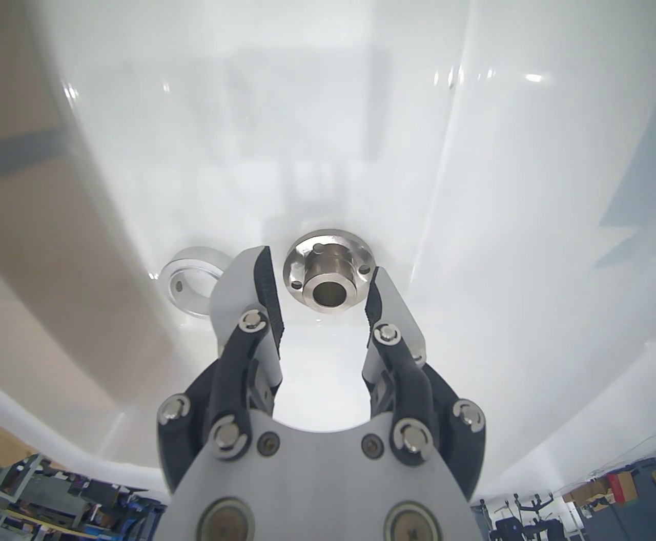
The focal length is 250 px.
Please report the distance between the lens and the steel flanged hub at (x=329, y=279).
about 12.4 centimeters

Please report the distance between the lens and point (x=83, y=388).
about 11.4 centimeters

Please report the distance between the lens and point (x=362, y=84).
about 9.8 centimeters

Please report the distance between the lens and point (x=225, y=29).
about 8.7 centimeters

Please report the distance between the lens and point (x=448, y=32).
about 8.7 centimeters

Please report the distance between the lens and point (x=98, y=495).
about 225.4 centimeters

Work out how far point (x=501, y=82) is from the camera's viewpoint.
about 9.6 centimeters

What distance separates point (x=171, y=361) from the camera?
about 18.0 centimeters

